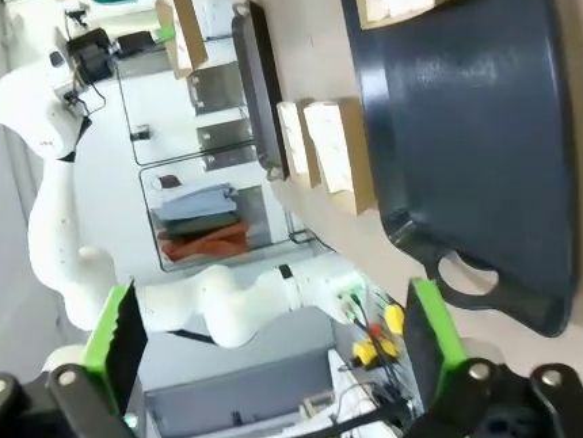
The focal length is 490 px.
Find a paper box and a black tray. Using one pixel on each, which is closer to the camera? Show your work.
Paper box: pixel (336, 128), depth ≈ 64.3 cm
Black tray: pixel (464, 83), depth ≈ 36.0 cm
Depths: 36.0 < 64.3
Answer: black tray
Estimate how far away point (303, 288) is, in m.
1.141
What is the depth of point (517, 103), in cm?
30.3
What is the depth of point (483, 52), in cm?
32.7
